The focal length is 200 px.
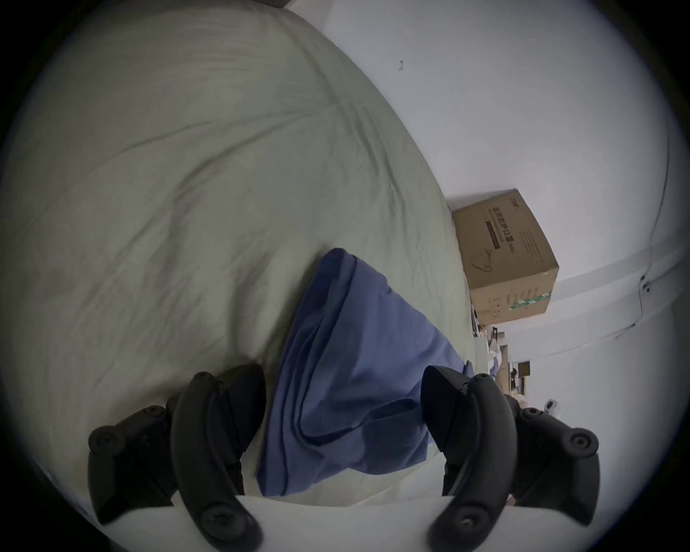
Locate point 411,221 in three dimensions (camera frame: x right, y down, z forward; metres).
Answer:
(0.116, -0.098, 0.339)

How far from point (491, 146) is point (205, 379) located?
1.310m

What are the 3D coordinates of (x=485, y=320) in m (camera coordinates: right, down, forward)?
(0.883, 0.274, 1.078)

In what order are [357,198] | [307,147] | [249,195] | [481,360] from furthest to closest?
[481,360] → [357,198] → [307,147] → [249,195]

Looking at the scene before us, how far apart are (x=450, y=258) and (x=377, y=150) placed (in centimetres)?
44.7

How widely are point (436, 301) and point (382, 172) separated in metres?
0.242

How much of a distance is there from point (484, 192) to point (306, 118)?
128.1 cm

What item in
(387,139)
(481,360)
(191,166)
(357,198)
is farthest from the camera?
(481,360)

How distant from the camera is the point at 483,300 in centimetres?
90.6

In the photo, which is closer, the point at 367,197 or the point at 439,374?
the point at 439,374

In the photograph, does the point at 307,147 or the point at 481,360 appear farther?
the point at 481,360

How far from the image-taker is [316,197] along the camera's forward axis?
153 millimetres

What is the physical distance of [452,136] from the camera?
0.787m

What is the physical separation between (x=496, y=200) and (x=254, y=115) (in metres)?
1.371

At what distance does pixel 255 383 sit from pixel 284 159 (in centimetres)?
15.0

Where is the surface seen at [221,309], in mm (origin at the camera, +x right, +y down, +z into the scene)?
(-56, 15, 81)

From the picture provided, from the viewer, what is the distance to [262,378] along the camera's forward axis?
3.46 inches

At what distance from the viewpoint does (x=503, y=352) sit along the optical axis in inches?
54.95

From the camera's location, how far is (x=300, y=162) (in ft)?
0.486

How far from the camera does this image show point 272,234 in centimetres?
11.4

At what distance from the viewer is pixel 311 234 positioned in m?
0.140

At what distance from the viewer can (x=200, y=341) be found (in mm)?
70
